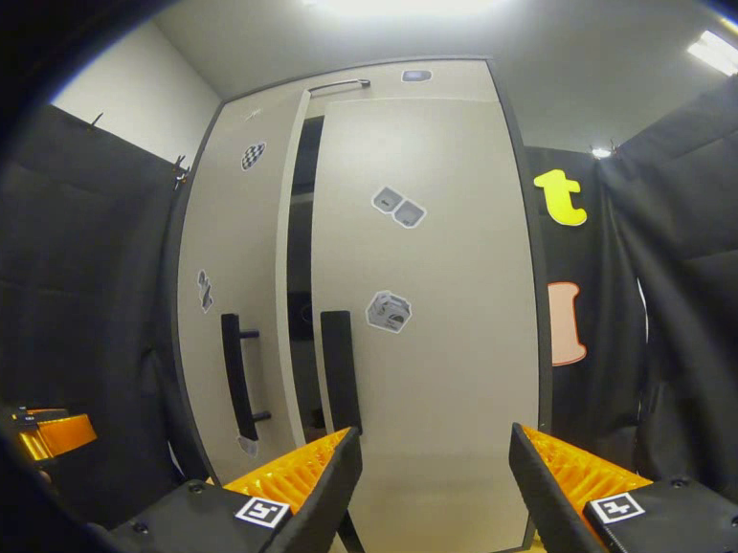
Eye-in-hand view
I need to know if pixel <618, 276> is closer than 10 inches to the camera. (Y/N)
N
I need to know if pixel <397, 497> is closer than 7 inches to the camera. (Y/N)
N
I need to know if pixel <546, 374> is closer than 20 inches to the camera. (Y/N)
Y
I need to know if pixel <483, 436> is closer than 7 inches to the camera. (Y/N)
N
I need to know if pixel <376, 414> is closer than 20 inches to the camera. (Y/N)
Y
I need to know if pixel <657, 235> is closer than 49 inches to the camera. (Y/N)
Y
